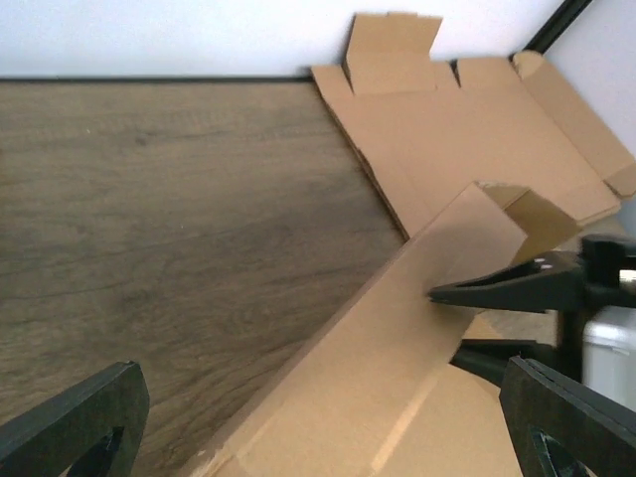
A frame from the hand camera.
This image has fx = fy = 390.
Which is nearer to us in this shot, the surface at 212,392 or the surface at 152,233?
Closer: the surface at 212,392
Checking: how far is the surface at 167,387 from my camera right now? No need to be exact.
I'd say 33 centimeters.
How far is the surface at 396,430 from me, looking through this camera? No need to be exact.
The surface at 396,430 sits about 18 centimeters away.
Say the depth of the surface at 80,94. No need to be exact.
About 44 centimeters from the camera.
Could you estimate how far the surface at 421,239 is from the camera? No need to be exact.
Roughly 26 centimeters from the viewpoint.
